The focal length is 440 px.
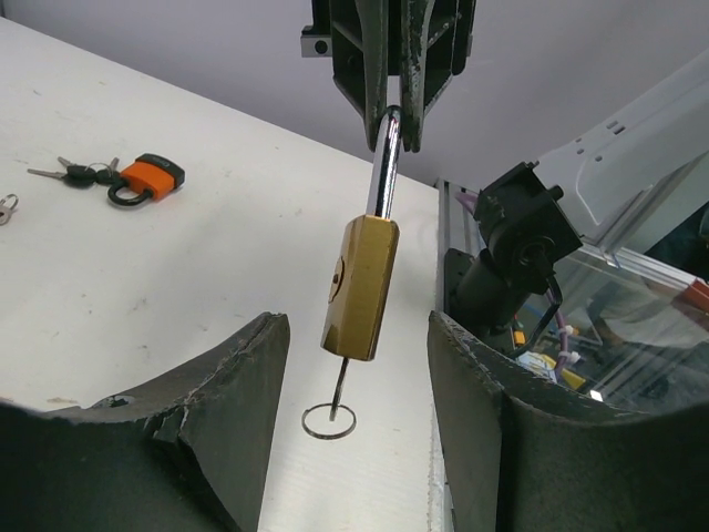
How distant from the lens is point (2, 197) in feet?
1.163

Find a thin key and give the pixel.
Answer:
[339, 382]

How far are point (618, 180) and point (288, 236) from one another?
0.967 ft

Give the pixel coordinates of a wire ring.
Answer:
(304,421)

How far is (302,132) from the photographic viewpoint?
67.6cm

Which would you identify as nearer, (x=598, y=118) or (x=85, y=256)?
(x=85, y=256)

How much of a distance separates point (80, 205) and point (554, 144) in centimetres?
61.3

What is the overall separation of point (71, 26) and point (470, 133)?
0.617m

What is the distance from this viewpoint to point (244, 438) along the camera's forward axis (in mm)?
98

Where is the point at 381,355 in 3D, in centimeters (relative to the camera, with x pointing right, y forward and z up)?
(2.2, 36.2, -7.0)

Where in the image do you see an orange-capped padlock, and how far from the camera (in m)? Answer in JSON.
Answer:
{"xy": [152, 175], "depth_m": 0.409}

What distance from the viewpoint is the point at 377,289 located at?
11.3 cm

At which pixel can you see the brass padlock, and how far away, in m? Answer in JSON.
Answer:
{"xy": [360, 283], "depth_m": 0.113}

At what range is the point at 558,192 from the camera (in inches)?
13.28

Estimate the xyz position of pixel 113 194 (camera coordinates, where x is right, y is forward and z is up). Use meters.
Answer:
(-0.218, 0.389, 0.068)

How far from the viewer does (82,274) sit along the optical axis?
1.059 ft

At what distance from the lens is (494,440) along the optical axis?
7.5 centimetres

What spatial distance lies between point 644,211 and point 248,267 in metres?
0.611

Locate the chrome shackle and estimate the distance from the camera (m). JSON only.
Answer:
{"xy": [384, 166], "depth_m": 0.128}

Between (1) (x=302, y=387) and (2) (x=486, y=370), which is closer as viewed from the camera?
(2) (x=486, y=370)

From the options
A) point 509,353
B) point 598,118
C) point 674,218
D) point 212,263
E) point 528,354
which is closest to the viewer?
point 212,263

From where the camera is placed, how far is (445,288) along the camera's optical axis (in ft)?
1.490
